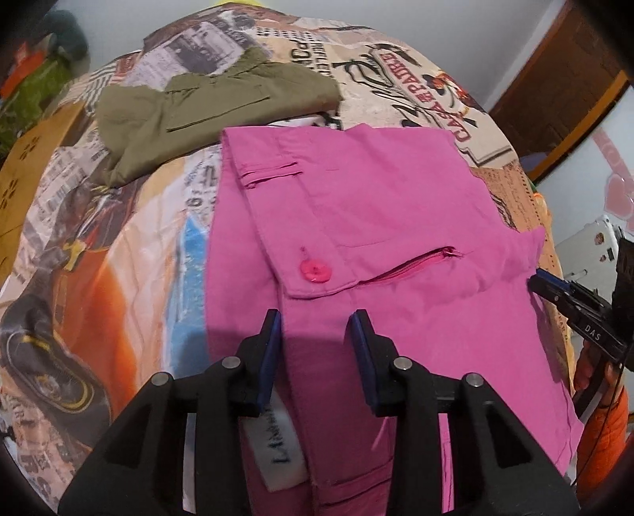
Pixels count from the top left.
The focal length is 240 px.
> Give me the depth of the surface at (477, 95). Roughly is fine. Reply in plain English.
Relative to the camera, the surface at (477, 95) sits at a depth of 1489 millimetres.
> Given the surface at (273, 291) and the surface at (285, 181), return the one closer to the camera. Reply in plain English.
Between the surface at (273, 291) and the surface at (285, 181), the lens is nearest to the surface at (273, 291).
> Which of these is closer to the viewer: the surface at (211, 164) or the surface at (172, 261)? Reply in plain English.
Comparing the surface at (211, 164) with the surface at (172, 261), the nearer to the camera is the surface at (172, 261).
> How far back from the lens is the surface at (486, 370)? Roughly is fine. Reply in plain English.
From the lens, the surface at (486, 370) is about 129 millimetres away.
> In three-dimensional space, how far apart are the surface at (486, 370) and the surface at (273, 291)? Roughly is fine. Reply in plain English.
The direct distance between the surface at (486, 370) and the surface at (273, 291) works out to 157 millimetres.
